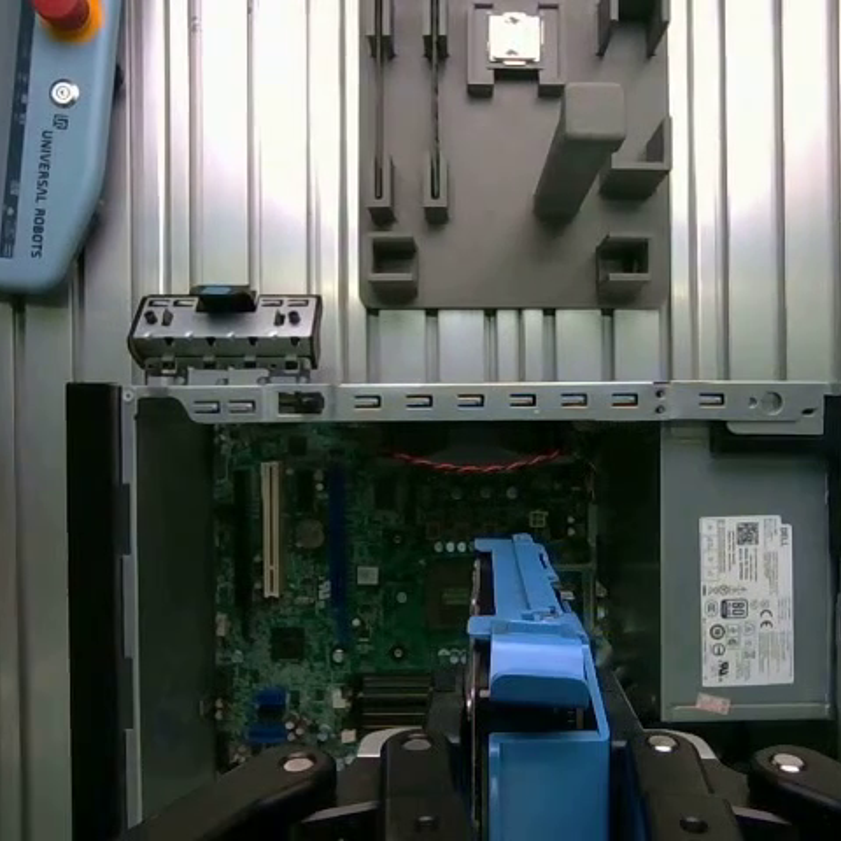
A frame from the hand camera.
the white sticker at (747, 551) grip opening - 42 mm.
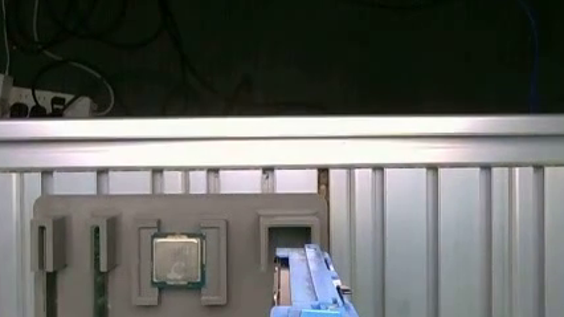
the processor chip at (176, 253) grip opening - 34 mm.
